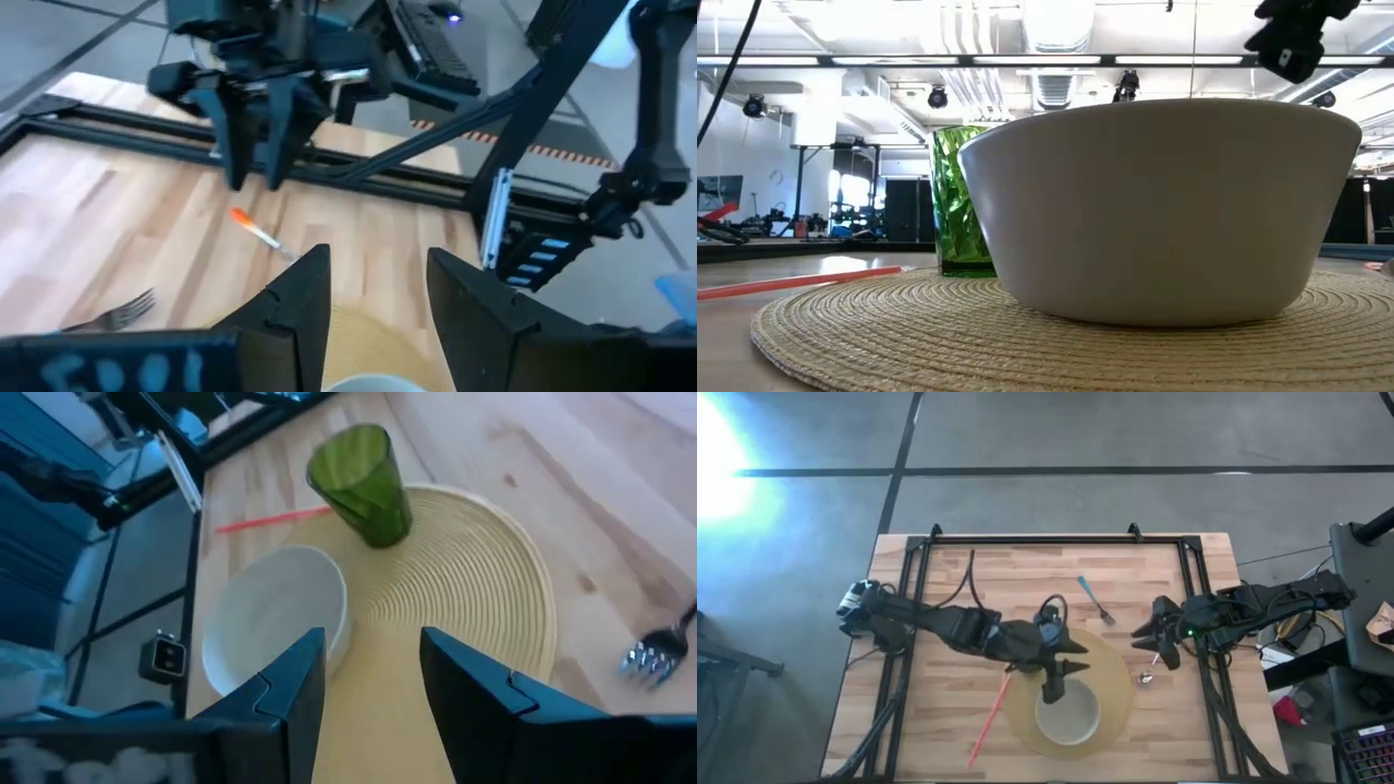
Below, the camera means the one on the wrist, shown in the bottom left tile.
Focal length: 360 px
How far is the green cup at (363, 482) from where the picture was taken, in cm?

Around 31.7 cm.

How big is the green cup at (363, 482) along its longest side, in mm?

Around 128 mm.

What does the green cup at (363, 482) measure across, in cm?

Around 7.8 cm.

